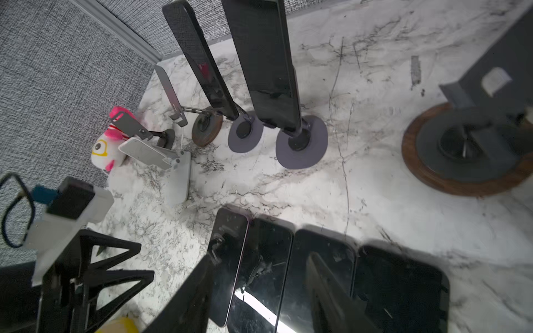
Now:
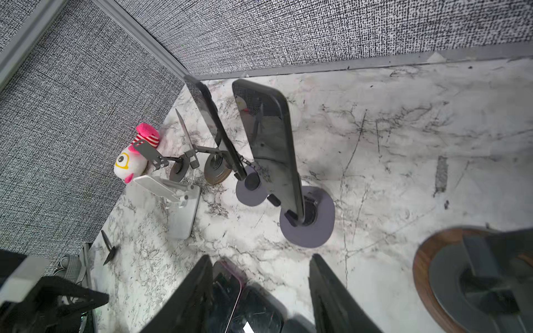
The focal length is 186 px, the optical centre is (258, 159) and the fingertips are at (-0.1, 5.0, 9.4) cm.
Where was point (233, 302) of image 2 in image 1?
[242, 237]
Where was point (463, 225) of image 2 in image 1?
[438, 103]
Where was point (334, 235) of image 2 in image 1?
[329, 149]
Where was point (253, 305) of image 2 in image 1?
[262, 230]
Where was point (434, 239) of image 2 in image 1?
[416, 120]
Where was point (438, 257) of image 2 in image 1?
[421, 131]
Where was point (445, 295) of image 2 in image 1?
[431, 158]
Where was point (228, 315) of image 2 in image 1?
[239, 249]
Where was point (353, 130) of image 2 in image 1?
[334, 57]
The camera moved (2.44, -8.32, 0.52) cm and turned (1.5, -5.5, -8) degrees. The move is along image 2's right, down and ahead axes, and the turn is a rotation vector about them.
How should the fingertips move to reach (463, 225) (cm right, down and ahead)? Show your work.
Match in image 1: (438, 103)
Lens distortion: small, but non-square pixels can throw off triangulation
Depth ≈ 18.1 cm
Right of the camera ≈ 20.0 cm
Down from the camera ≈ 6.0 cm
Offset = (right, down, depth) − fingertips = (20.0, 6.0, 18.1) − (-0.1, 5.0, 9.4) = (20.1, 1.0, 8.7) cm
Between the fingers? no
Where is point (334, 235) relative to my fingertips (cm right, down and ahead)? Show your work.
Match in image 1: (329, 149)
Lens distortion: small, but non-square pixels can throw off triangulation
Depth ≈ 24.2 cm
Right of the camera ≈ 9.9 cm
Down from the camera ≈ 9.2 cm
Offset = (right, down, depth) − fingertips = (9.9, 9.2, 24.2) − (-0.1, 5.0, 9.4) = (10.0, 4.2, 14.8) cm
Between the fingers? no
